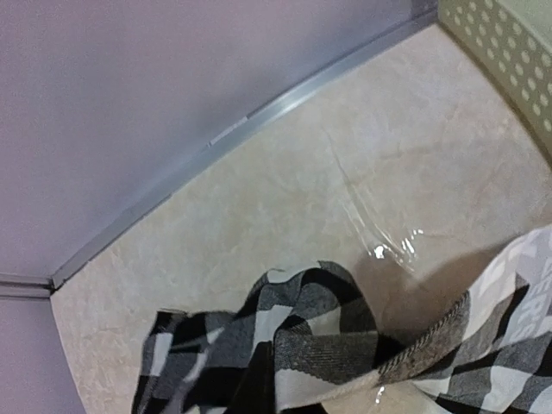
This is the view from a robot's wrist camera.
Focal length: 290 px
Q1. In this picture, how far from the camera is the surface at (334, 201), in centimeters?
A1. Somewhere near 22.2 centimeters.

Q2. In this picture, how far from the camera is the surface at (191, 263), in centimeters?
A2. Somewhere near 25.4 centimeters.

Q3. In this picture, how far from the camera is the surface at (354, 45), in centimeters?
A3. Somewhere near 24.9 centimeters.

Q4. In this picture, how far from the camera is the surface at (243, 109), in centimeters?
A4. Somewhere near 26.5 centimeters.

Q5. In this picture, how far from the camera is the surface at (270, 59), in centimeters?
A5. Somewhere near 22.6 centimeters.

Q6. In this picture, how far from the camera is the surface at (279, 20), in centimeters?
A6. Somewhere near 19.4 centimeters.

